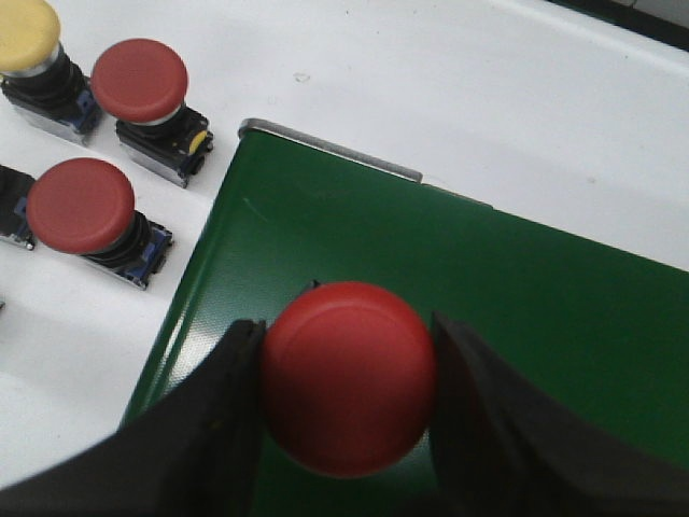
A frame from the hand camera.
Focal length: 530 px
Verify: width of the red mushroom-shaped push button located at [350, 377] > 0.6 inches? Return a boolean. true
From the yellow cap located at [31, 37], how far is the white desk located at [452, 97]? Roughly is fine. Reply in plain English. The distance of the yellow cap located at [31, 37] from the white desk located at [452, 97] is about 9 inches.
